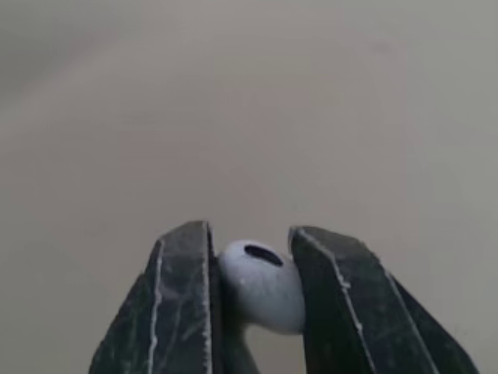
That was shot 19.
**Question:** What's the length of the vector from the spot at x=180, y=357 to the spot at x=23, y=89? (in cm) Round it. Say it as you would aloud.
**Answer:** Eleven centimetres

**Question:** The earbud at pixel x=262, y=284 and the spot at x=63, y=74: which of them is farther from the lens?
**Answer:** The spot at x=63, y=74

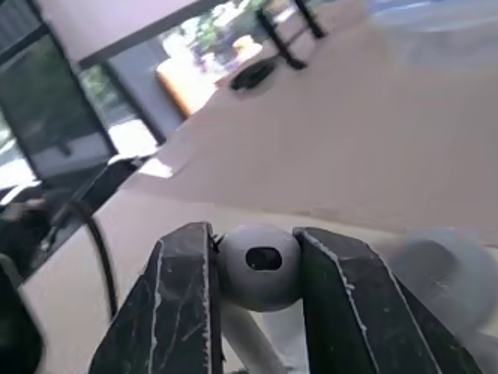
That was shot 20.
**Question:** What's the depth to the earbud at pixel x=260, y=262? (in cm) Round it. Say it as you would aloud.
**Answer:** Nine centimetres

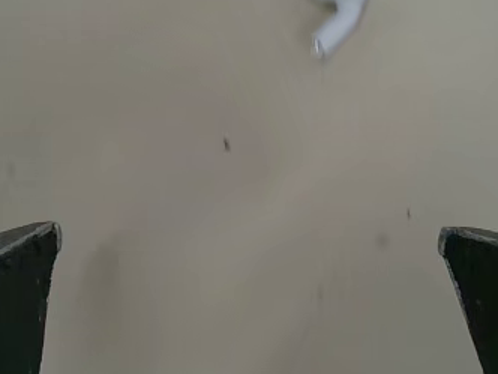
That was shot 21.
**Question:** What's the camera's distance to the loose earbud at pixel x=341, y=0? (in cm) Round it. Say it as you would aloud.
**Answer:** Fifteen centimetres

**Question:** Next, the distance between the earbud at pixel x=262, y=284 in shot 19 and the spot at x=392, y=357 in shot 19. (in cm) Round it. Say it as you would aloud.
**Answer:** Three centimetres

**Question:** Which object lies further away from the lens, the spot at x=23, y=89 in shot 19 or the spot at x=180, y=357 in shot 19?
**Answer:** The spot at x=23, y=89 in shot 19

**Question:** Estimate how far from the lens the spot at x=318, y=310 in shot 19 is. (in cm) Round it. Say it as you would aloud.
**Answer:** Eight centimetres

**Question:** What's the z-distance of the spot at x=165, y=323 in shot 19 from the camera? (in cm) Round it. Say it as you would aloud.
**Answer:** Seven centimetres

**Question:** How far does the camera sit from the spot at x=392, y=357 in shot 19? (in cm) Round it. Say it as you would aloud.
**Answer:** Six centimetres

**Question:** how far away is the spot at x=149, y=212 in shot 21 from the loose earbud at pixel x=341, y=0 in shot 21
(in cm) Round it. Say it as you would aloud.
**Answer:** Eight centimetres

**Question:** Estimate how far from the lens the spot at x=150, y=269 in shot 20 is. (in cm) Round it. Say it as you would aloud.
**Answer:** Eight centimetres

